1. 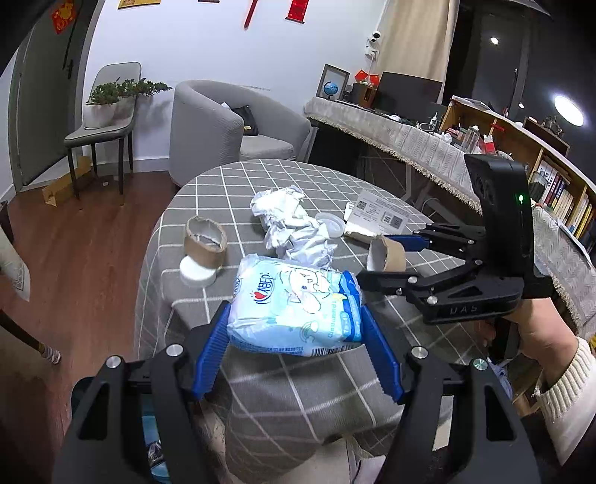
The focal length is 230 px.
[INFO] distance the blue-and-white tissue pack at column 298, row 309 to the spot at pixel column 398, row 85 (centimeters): 186
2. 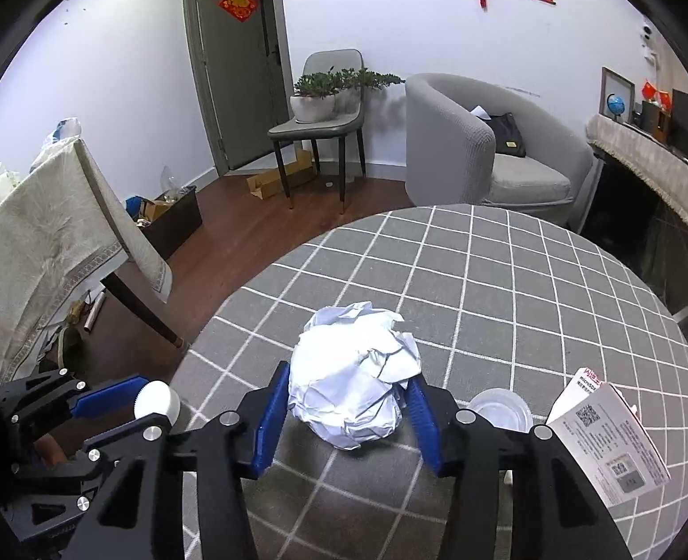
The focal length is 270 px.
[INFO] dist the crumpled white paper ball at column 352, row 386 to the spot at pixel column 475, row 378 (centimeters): 8
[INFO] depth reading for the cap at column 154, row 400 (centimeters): 11
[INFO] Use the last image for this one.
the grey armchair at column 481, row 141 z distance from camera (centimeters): 58
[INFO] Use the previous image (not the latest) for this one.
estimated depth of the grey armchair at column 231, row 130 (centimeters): 77
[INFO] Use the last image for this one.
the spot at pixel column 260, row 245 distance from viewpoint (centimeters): 118
